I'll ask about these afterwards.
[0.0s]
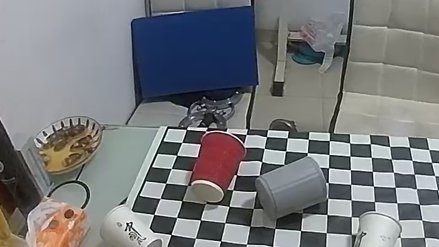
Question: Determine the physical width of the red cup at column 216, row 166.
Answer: 7.4 centimetres

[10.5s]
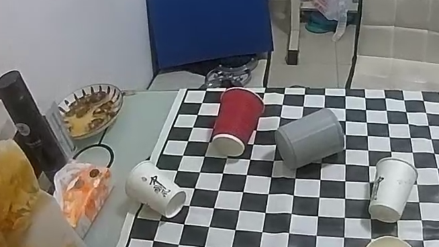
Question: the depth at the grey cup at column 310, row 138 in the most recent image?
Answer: 67.7 centimetres

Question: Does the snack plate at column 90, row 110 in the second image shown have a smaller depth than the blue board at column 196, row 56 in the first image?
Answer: Yes

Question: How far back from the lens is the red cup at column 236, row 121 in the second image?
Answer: 72.1 centimetres

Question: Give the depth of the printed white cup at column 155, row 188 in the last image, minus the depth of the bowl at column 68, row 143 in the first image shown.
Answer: -17.2 centimetres

